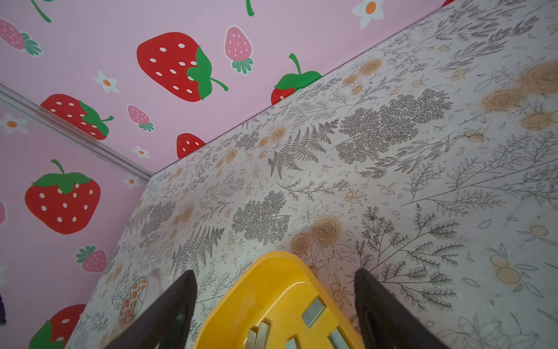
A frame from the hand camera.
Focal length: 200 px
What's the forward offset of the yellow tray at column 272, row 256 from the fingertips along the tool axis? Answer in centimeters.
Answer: 8.7
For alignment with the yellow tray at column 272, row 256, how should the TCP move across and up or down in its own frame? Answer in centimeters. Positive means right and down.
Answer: (-0.2, 8.5)
